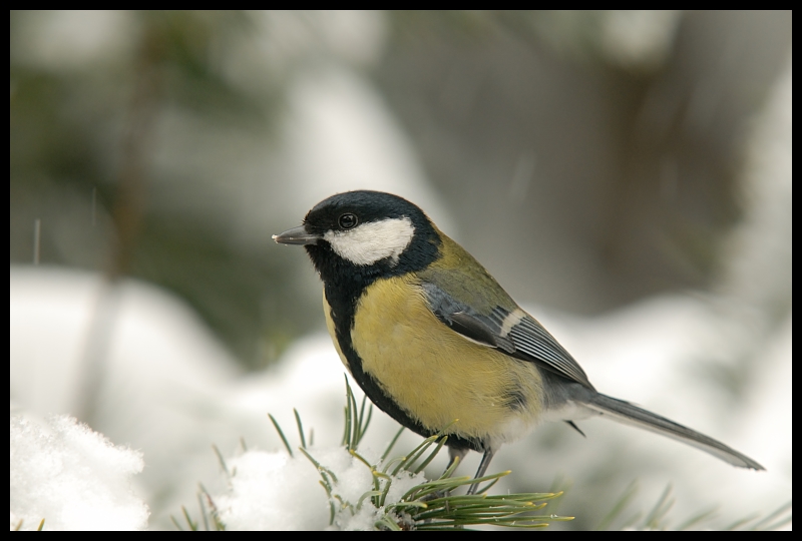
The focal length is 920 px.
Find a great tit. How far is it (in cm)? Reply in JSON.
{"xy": [449, 335], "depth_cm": 23.2}
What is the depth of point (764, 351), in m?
0.303
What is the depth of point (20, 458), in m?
0.169
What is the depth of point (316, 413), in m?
0.266
